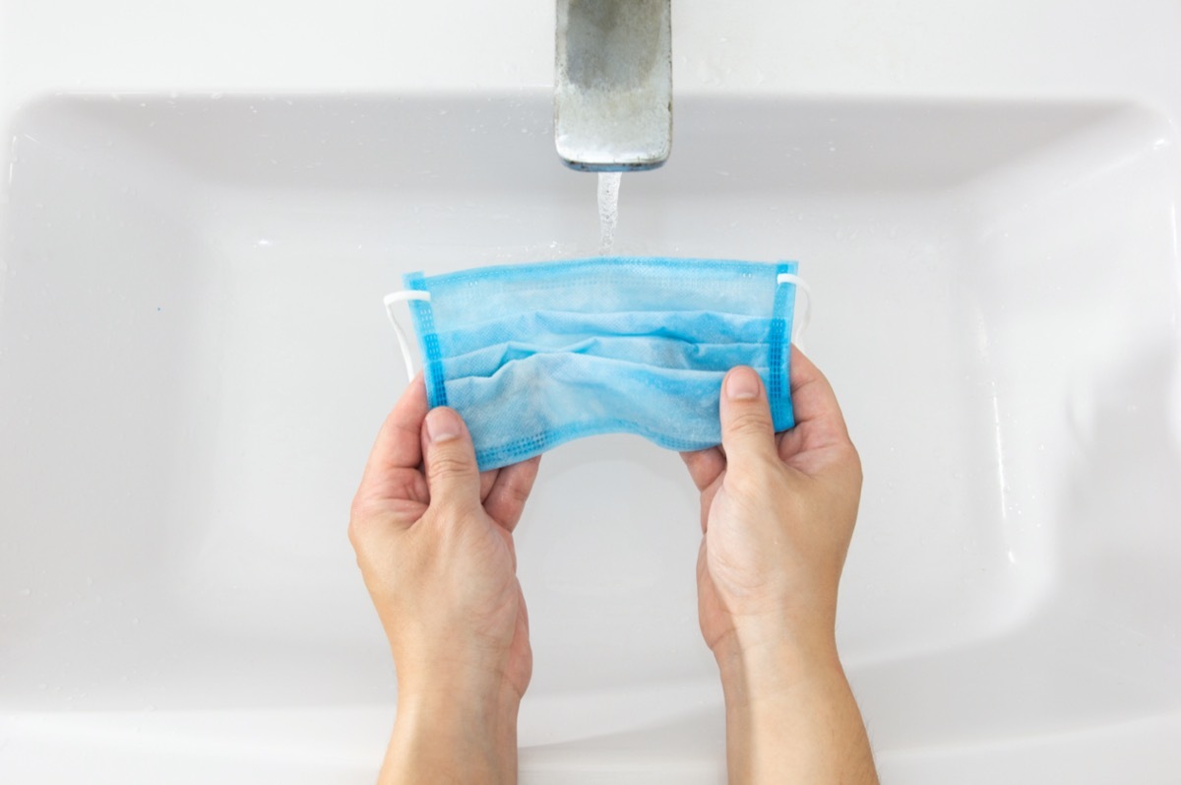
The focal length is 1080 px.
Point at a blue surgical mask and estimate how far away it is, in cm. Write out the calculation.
Pixel: (598, 347)
Opposite edges: (407, 360), (790, 336)
Size in pixels = √((790 − 407)² + (360 − 336)²) = 384 px
Physical size ≈ 17.0 cm
Depth = focal length × physical size / size in pixels = 1080 × 17.0 / 384 = 47.8 cm
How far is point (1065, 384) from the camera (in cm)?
53.7
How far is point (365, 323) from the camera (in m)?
0.570
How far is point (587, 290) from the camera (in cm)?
48.5
